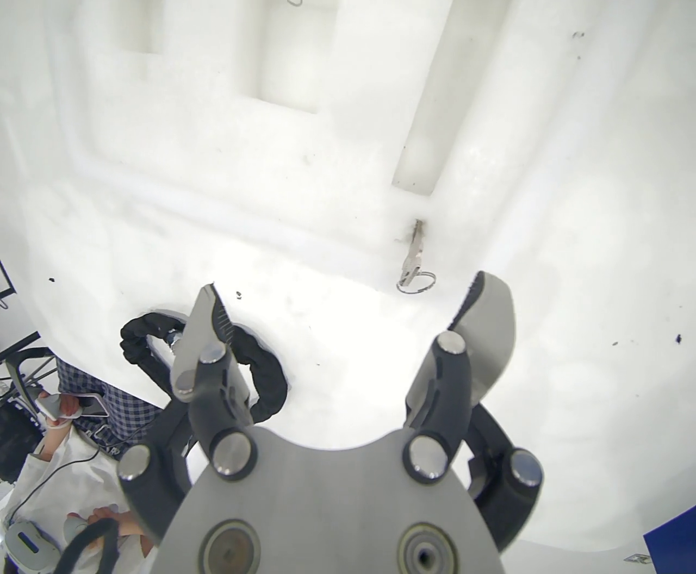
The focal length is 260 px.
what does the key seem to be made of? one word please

metal

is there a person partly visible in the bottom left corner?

yes, there is

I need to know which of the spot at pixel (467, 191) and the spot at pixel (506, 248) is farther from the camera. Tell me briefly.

The spot at pixel (506, 248), I'd say.

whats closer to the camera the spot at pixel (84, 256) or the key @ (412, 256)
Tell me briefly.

The key @ (412, 256), by the look of it.

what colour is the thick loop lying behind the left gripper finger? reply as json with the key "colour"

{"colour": "black"}

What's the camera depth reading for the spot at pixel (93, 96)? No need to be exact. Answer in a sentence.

It's roughly 156 millimetres from the lens.

